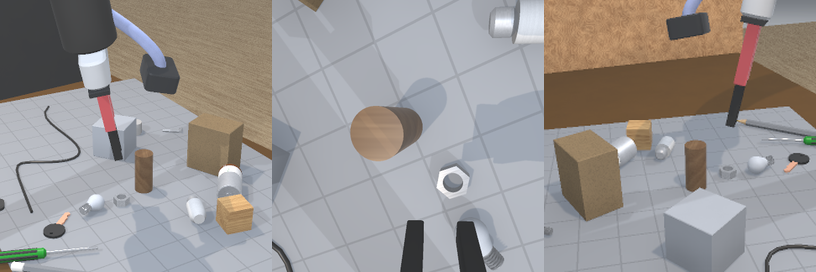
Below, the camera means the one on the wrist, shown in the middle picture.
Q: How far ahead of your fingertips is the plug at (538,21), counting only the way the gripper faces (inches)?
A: Approx. 2.5 inches
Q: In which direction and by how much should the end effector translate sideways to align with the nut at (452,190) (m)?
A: Right by 0.011 meters
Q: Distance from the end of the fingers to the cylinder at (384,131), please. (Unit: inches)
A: Approx. 2.0 inches
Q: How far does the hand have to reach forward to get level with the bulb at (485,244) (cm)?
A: Approx. 4.3 centimeters
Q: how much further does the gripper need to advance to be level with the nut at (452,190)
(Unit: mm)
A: Approx. 63 millimeters
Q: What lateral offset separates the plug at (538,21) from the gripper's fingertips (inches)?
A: Right by 2.0 inches
